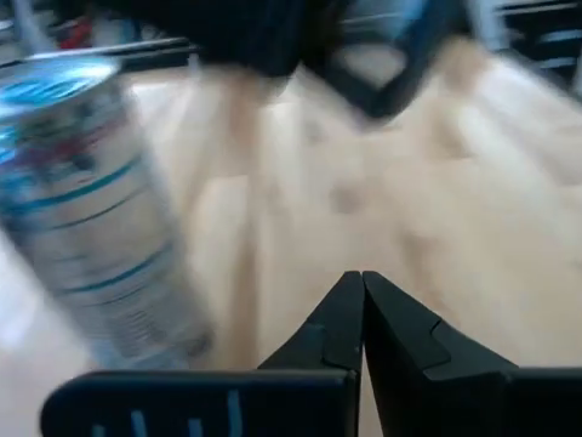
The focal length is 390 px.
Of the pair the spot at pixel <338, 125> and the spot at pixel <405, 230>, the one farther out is the spot at pixel <338, 125>.
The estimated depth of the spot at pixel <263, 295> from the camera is 23.2 cm.
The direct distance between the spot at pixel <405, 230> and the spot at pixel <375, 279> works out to 17.1 cm.
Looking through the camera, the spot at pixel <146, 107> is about 49.9 cm away.
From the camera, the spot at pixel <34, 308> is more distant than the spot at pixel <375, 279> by 15.0 cm.
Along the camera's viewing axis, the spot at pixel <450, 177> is 29.9 cm out.
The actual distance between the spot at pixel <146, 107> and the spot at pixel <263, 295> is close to 36.0 cm.
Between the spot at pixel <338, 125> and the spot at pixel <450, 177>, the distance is 13.8 cm.
